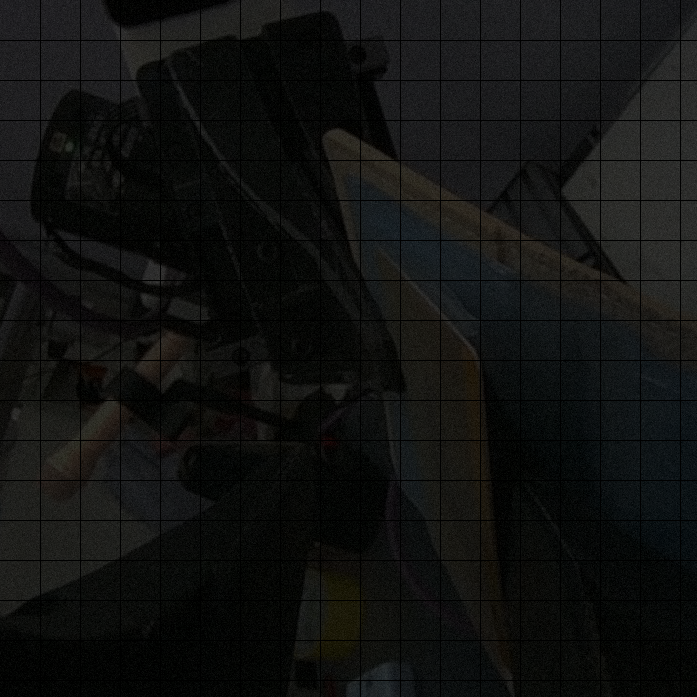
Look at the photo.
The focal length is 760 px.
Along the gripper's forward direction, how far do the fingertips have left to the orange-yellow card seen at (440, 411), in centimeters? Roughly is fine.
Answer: Around 1 centimeter
